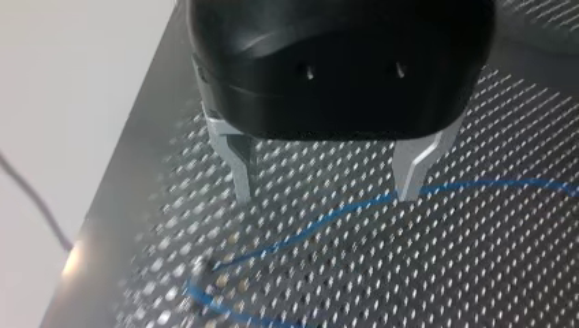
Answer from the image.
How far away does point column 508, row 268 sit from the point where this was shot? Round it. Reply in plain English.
18 inches or so.
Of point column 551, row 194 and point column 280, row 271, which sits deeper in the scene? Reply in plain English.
Point column 551, row 194 is further away.
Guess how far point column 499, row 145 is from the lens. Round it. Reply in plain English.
Its depth is about 21 inches.
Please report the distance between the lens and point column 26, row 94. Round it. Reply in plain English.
16 inches.
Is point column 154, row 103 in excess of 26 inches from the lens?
No.
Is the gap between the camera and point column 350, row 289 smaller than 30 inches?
Yes.
